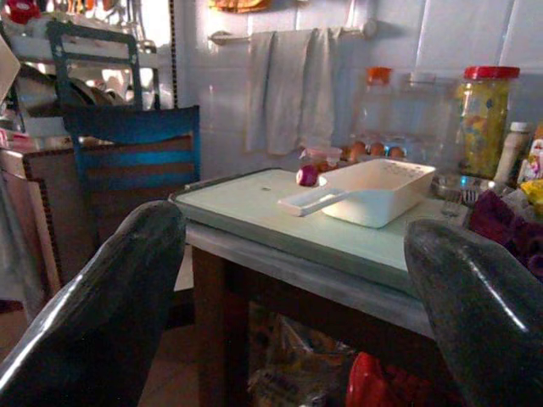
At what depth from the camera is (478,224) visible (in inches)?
16.64

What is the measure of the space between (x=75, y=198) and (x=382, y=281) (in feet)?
3.238

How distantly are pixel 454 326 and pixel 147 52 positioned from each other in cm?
135.1

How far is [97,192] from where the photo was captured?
98.5 cm

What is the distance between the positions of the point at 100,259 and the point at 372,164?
1.795 feet

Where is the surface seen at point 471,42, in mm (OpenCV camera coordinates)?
(470, -380, 815)

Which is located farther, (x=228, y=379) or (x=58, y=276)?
(x=58, y=276)

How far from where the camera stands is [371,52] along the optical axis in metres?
0.940

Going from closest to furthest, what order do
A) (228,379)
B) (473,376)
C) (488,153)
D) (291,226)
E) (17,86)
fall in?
(473,376), (291,226), (228,379), (488,153), (17,86)

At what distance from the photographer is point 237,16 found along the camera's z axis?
3.771 ft

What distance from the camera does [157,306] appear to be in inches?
3.09

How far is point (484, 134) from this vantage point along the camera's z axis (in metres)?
0.748

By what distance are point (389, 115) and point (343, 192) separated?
598mm

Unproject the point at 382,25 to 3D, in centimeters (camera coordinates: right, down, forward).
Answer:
(28.9, -47.0, 91.2)

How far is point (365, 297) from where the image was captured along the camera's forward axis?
12.80 inches

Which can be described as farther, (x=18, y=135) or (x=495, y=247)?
(x=18, y=135)

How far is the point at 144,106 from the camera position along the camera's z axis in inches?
49.29

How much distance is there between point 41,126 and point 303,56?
0.757 metres

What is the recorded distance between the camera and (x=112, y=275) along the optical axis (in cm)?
6.5

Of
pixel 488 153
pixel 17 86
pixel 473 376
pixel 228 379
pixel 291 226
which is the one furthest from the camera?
pixel 17 86

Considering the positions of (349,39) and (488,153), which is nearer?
(488,153)

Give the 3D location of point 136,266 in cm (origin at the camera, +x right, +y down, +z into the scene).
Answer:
(-2.7, 1.3, 6.8)

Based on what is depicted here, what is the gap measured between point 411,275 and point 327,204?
26.4 cm
